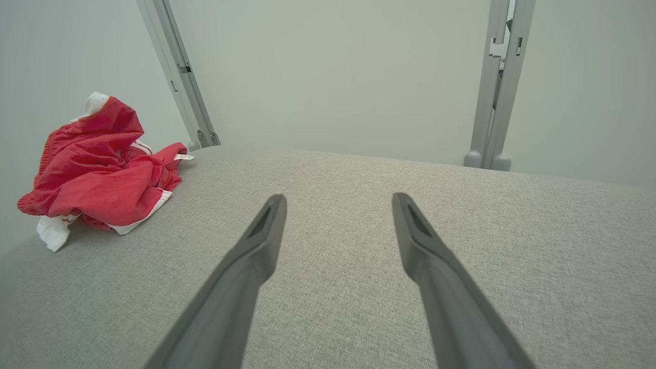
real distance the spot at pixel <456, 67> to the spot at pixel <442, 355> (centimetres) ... 67.6
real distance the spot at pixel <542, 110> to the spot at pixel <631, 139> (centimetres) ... 17.5
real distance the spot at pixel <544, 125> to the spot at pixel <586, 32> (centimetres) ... 18.6
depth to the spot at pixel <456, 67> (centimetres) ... 60.2
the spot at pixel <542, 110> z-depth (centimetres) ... 56.3
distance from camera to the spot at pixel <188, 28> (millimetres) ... 892
